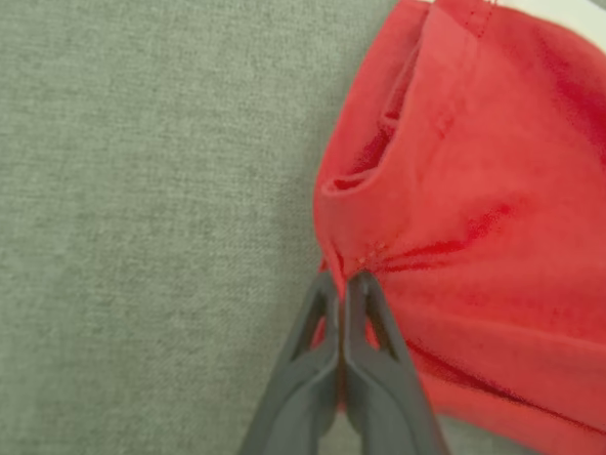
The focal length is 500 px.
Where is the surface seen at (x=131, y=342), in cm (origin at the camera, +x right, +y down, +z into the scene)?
(-3.6, 2.4, 10.7)

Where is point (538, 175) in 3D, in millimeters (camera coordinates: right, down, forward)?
(63, -14, 130)

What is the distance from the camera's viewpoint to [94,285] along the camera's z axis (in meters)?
0.110

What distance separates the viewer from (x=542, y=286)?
11.5 cm

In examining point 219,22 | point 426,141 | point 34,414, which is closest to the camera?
point 34,414

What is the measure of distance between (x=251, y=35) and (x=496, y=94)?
0.239 ft

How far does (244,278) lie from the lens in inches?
4.57

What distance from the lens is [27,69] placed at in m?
0.130

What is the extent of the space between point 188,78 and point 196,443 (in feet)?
0.298

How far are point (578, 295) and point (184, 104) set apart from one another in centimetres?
10.9

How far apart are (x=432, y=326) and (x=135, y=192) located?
0.247 ft

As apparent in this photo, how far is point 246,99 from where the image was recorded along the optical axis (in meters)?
0.136

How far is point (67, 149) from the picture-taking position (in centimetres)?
12.2

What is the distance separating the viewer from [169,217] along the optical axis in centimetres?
11.9

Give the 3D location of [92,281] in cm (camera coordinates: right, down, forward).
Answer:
(-4.5, 1.2, 11.1)

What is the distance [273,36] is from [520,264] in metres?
0.094

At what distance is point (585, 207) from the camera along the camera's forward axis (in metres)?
0.129

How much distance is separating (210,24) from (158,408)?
10.4 cm

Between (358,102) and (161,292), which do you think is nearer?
(161,292)

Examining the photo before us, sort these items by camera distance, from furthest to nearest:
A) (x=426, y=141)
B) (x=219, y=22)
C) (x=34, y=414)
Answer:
(x=219, y=22) → (x=426, y=141) → (x=34, y=414)

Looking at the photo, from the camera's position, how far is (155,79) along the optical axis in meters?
0.134

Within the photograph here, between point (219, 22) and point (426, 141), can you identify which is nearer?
point (426, 141)
